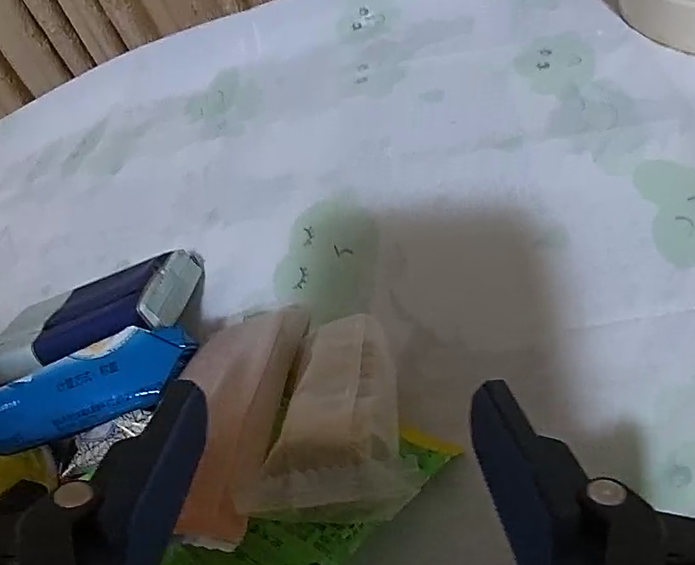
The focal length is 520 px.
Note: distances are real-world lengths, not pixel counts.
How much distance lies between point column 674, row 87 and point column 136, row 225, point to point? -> 29.2 cm
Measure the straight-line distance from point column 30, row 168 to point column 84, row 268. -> 22.2 cm
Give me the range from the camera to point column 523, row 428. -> 9.2 cm
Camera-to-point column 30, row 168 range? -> 41.1 cm
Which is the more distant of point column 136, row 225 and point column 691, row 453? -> point column 136, row 225
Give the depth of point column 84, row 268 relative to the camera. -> 27.1 cm
